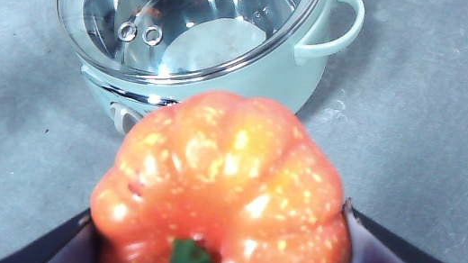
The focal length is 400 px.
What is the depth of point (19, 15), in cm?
58.9
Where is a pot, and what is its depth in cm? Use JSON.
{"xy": [225, 77], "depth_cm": 30.6}
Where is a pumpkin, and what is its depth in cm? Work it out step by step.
Position in the image: (225, 202)
Edges: (93, 217), (343, 217)
Size in pixels = 343 − 93 = 250 px
Actual size ≈ 6.5 cm
Distance from the camera = focal length × actual size / size in pixels = 400 × 6.5 / 250 = 10.4 cm
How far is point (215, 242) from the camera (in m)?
0.10
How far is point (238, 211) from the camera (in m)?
0.10
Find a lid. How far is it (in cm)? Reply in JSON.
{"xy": [197, 4], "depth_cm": 48.9}
